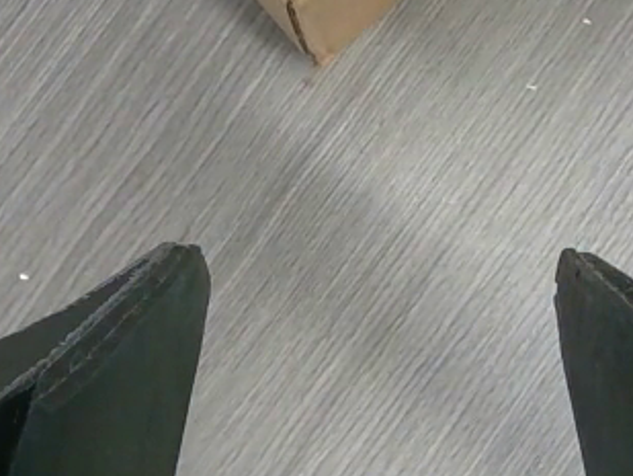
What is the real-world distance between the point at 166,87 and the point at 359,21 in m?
0.082

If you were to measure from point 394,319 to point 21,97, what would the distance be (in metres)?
0.168

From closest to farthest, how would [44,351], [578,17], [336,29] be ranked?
[44,351]
[336,29]
[578,17]

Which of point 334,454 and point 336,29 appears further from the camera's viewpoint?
point 334,454

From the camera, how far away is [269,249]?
0.316 meters

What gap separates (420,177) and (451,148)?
1.6 centimetres

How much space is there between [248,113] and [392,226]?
0.232 ft

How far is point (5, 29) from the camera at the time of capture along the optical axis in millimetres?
319

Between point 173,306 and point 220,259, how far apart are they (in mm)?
187

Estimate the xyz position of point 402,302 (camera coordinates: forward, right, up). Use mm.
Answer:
(314, 34, -25)

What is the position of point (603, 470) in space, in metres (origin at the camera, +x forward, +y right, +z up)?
(0.118, 0.042, -0.034)

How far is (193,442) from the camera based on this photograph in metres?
0.321

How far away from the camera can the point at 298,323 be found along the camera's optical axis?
317 millimetres

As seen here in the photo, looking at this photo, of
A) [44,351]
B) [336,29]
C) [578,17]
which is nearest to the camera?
[44,351]

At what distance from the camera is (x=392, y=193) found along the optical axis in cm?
31.2

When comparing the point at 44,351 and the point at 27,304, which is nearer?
the point at 44,351

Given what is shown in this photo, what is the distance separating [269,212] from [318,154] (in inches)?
1.15

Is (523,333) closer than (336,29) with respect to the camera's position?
No

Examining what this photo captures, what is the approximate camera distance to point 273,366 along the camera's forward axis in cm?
31.8

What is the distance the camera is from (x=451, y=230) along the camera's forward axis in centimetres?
31.1

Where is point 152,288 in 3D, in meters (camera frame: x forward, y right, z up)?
(0.121, -0.024, -0.007)

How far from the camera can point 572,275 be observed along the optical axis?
13.7 cm

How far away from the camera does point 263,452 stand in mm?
320
